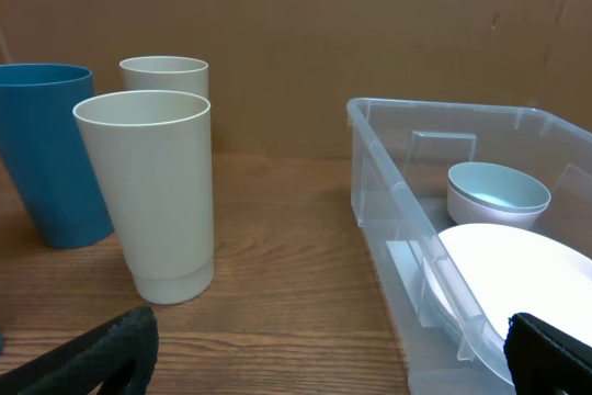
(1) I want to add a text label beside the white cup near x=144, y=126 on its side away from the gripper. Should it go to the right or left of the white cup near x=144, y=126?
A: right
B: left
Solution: B: left
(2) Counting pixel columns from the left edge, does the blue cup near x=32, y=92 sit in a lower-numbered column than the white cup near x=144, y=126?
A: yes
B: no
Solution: A: yes
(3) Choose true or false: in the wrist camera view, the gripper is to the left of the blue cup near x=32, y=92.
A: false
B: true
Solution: A: false
